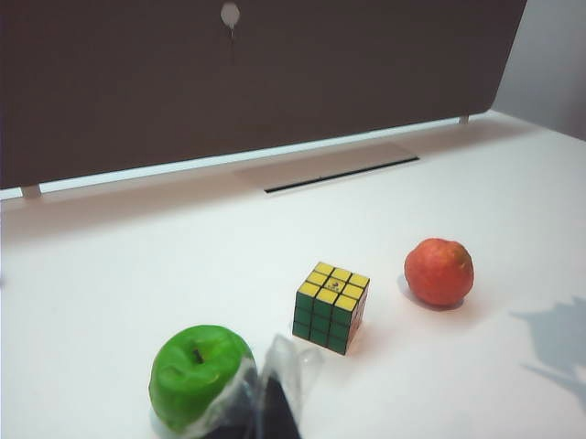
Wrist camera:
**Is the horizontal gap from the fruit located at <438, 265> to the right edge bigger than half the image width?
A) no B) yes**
A) no

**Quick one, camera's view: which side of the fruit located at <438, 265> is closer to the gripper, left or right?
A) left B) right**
A) left

